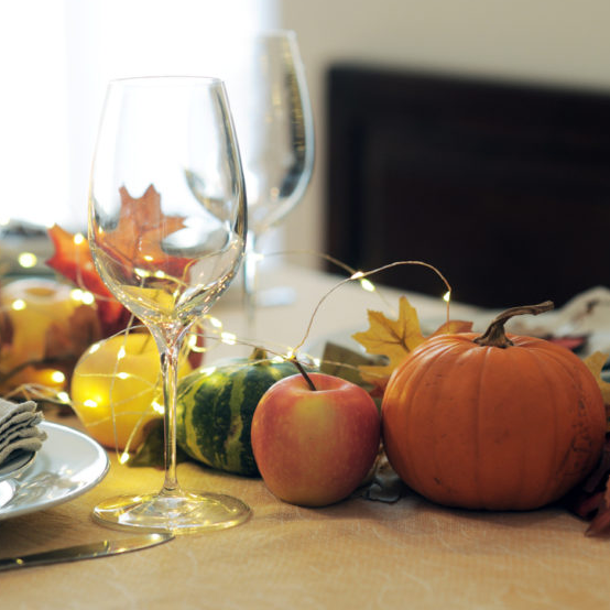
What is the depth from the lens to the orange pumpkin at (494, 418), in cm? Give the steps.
Edge pixels: (381, 405), (605, 405)
True size across the view ≈ 11.4 cm
Apparent size = 605 − 381 = 224 px
Focal length ≈ 2410 px
Distance from the camera = focal length × true size ÷ apparent size = 2410 × 11.4 ÷ 224 = 122.7 cm
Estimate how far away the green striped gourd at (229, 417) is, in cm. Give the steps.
Edge pixels: (259, 348), (214, 469)
True size across the view ≈ 7.0 cm
Apparent size = √((259 − 214)² + (469 − 348)²) = 129 px
Distance from the camera = focal length × true size ÷ apparent size = 2410 × 7.0 ÷ 129 = 130.8 cm
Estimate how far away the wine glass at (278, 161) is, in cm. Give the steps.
Edge pixels: (257, 38), (254, 323)
True size across the view ≈ 18.0 cm
Apparent size = √((257 − 254)² + (323 − 38)²) = 285 px
Distance from the camera = focal length × true size ÷ apparent size = 2410 × 18.0 ÷ 285 = 152.2 cm
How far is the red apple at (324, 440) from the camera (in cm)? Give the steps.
Edge pixels: (315, 373), (315, 507)
True size across the view ≈ 7.0 cm
Apparent size = 507 − 373 = 134 px
Distance from the camera = focal length × true size ÷ apparent size = 2410 × 7.0 ÷ 134 = 125.9 cm
